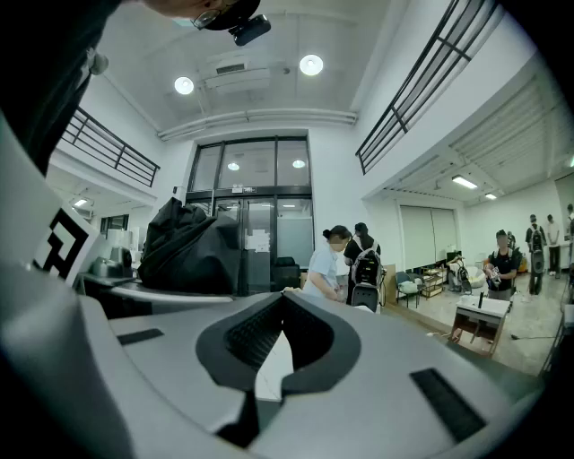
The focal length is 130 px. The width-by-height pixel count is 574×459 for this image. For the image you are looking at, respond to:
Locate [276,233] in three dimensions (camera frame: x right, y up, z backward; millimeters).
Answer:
(-223, -152, -3092)

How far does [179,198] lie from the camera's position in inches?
115.55

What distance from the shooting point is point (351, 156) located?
310.8cm

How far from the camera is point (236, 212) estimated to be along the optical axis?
317.1 centimetres

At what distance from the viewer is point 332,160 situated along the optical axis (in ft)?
10.19

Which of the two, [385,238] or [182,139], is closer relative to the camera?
[385,238]

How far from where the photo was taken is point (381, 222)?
2.85 metres

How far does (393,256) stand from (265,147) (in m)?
4.39

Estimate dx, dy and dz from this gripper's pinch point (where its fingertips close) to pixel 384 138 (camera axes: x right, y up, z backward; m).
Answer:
(1.919, 1.783, -1.921)

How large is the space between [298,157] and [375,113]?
7.098ft

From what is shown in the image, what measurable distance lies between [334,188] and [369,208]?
946mm

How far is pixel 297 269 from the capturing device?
2.31 m

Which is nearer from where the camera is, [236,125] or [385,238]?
[385,238]

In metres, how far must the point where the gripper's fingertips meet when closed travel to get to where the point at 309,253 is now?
3.05

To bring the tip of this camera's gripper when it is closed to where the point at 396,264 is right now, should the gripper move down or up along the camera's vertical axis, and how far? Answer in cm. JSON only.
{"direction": "down", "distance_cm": 87.1}

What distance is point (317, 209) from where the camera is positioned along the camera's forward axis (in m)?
2.94

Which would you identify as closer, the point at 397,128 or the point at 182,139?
the point at 397,128

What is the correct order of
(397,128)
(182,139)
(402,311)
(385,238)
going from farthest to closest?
(182,139) > (385,238) > (402,311) > (397,128)

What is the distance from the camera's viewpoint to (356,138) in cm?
311.9

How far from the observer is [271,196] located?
321.0 cm

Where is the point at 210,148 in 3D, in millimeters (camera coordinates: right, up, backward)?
(-2373, 2454, -3561)

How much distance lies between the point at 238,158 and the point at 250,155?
36.7 cm

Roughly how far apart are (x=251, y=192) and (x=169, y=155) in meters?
3.00

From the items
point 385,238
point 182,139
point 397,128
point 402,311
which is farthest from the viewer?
point 182,139

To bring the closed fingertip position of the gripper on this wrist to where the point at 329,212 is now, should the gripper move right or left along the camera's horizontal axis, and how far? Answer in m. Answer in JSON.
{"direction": "right", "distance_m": 0.967}

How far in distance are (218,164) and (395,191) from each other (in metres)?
4.88

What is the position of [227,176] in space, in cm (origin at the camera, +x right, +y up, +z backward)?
(-159.6, 137.4, -337.4)
